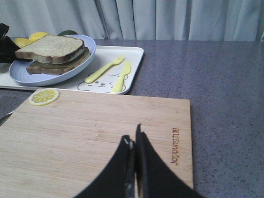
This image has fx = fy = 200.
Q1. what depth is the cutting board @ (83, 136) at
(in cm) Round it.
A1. 33

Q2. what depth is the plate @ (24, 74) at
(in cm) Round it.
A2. 52

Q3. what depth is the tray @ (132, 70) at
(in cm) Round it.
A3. 53

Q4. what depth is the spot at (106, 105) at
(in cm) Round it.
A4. 39

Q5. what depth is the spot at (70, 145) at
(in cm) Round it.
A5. 31

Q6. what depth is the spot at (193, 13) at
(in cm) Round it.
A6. 66

